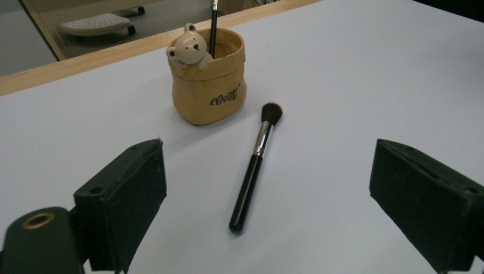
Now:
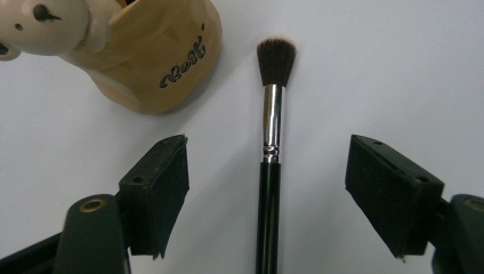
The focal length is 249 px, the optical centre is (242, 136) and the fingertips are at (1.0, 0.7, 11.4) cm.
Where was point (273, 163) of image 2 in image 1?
[259, 155]
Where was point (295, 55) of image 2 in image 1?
[281, 113]
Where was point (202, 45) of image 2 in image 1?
[236, 93]
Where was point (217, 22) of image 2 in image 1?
[245, 89]
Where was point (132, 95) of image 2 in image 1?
[194, 102]
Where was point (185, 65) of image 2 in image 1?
[225, 98]
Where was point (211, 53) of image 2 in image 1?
[238, 101]
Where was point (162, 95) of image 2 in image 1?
[208, 110]
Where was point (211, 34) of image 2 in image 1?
[241, 91]
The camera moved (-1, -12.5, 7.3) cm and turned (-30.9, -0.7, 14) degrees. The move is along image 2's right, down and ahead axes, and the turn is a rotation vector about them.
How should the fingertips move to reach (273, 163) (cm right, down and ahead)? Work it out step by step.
In image 1: (259, 155)
Lens distortion: small
Without the rotation = (259, 155) rotated by (30.9, 0.7, -14) degrees = (251, 7)
Shift in y = 7 - 163 = -156 px
Pixels from centre = 7 - 136 = -129 px
Depth = (focal length · move down - pixels from centre · move ahead) / shift = (249 · (-12.5) - (-129) · 7.3) / (-156) = (-3112.5 - (-941.7)) / (-156) = -2170.8 / (-156) = 13.9 cm
Right of the camera = (x - centre x) · depth / focal length = (273 - 242) · 13.9 / 249 = 1.7 cm
Down from the camera = (y - centre y) · depth / focal length = (163 - 136) · 13.9 / 249 = 1.5 cm
From the fingertips = (right, down, depth) - fingertips = (1.7, 1.5, 13.9) - (1.0, 0.7, 11.4) = (0.7, 0.8, 2.5) cm
Is that point where the fingertips would close? no
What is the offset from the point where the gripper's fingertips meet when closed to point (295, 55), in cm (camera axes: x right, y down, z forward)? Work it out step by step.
In image 1: (281, 113)
Lens distortion: small
Without the rotation = (281, 113) rotated by (30.9, 0.7, -14) degrees = (266, -58)
Shift in y = -58 - 55 = -113 px
Pixels from centre = -58 - 136 = -194 px
Depth = (focal length · move down - pixels from centre · move ahead) / shift = (249 · (-12.5) - (-194) · 7.3) / (-113) = (-3112.5 - (-1416.2)) / (-113) = -1696.3 / (-113) = 15.0 cm
Right of the camera = (x - centre x) · depth / focal length = (295 - 242) · 15.0 / 249 = 3.2 cm
Down from the camera = (y - centre y) · depth / focal length = (55 - 136) · 15.0 / 249 = -4.9 cm
From the fingertips = (right, down, depth) - fingertips = (3.2, -4.9, 15.0) - (1.0, 0.7, 11.4) = (2.2, -5.6, 3.6) cm
Is that point where the fingertips would close? no
